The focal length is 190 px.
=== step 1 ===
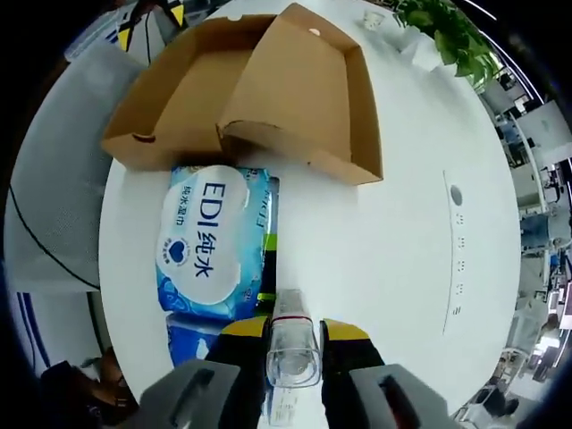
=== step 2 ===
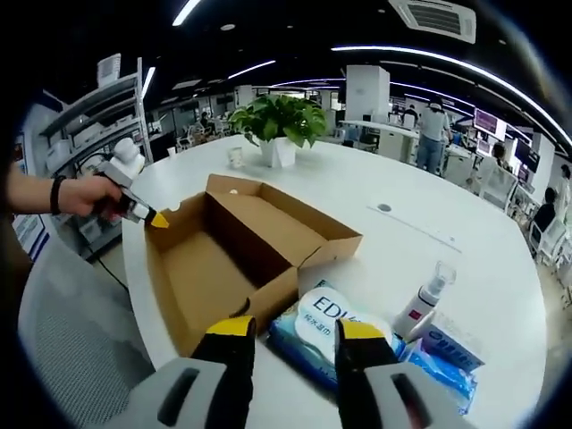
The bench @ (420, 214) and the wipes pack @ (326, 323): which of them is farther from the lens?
The bench.

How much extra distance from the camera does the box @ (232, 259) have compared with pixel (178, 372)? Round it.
Approximately 28 centimeters.

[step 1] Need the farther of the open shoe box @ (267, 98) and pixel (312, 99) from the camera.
Pixel (312, 99).

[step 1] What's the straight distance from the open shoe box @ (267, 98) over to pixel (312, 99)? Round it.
Approximately 7 centimeters.

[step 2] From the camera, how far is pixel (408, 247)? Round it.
Approximately 35 centimeters.

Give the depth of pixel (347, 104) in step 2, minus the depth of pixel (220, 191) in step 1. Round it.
422 centimeters.

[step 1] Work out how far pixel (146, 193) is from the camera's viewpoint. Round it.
Approximately 18 centimeters.

